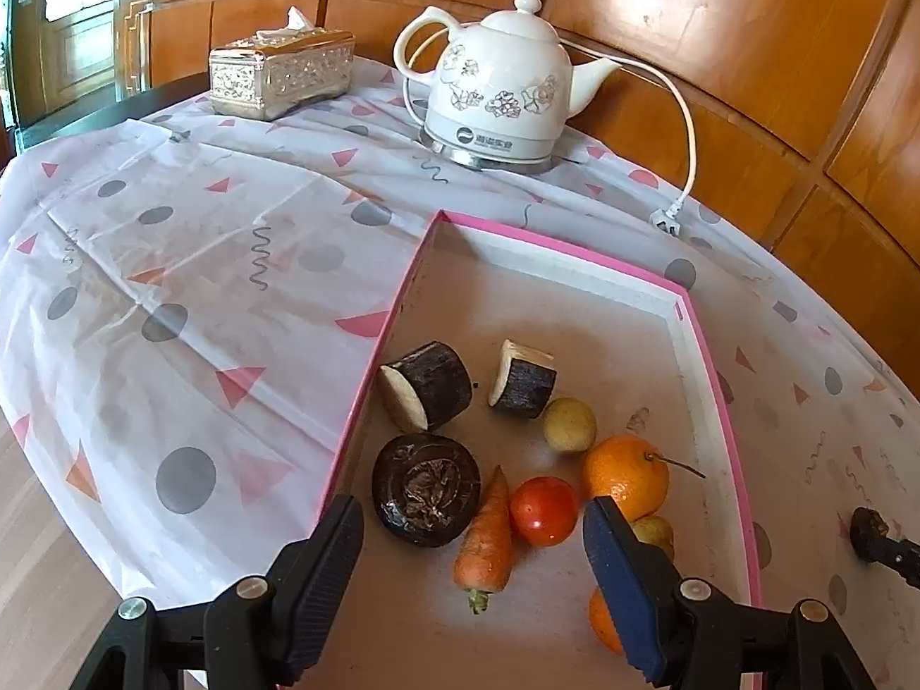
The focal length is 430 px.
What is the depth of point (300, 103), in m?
0.426
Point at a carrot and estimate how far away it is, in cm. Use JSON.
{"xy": [486, 542], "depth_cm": 15.2}
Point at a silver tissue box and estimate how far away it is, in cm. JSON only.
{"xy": [282, 73], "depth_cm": 37.0}
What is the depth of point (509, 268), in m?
0.289
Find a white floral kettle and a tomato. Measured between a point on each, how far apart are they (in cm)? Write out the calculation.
White floral kettle: pixel (500, 87), depth ~ 33.4 cm
Tomato: pixel (544, 512), depth ~ 15.9 cm
Offset in the image plane ~ 32.7 cm
Depth offset = 33.4 - 15.9 = 17.5 cm
Distance = sqrt(offset in the image plane**2 + depth offset**2) = sqrt(32.7**2 + 17.5**2) = 37.1 cm
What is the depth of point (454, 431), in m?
0.200
